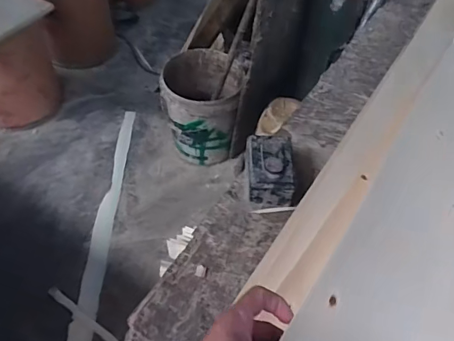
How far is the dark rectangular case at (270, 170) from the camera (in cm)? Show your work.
Edge pixels: (265, 135), (270, 208)
Actual span: about 12.1 cm
Span in the image = sqrt((270 - 265)^2 + (208 - 135)^2) = 73 px
Focal length: about 430 px
Distance = focal length * actual span / span in the image = 430 * 12.1 / 73 = 71.3 cm
